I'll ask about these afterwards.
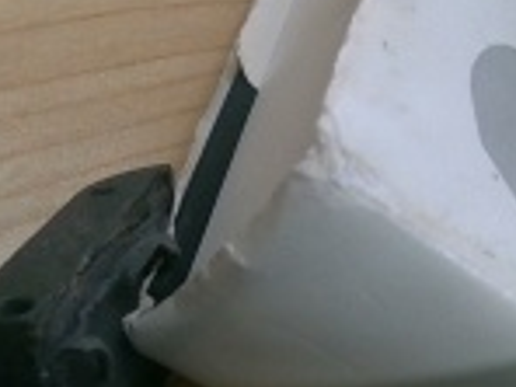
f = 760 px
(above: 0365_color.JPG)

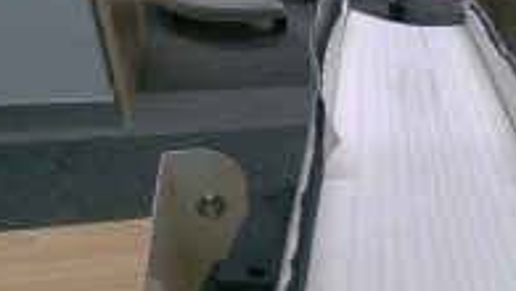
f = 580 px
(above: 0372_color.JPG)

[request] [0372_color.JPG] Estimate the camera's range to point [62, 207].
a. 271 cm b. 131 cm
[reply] b. 131 cm
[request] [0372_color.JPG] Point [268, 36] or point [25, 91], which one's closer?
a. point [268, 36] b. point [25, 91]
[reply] b. point [25, 91]
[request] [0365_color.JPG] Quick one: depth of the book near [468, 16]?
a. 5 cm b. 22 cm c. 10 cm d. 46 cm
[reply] c. 10 cm
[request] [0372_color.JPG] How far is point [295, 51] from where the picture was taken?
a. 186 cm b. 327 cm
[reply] a. 186 cm
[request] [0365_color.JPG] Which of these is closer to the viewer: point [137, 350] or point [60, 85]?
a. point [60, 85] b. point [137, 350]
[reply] b. point [137, 350]
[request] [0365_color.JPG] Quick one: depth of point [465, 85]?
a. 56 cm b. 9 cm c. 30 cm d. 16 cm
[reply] b. 9 cm
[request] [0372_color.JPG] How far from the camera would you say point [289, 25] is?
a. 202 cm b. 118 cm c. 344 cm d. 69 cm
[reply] a. 202 cm
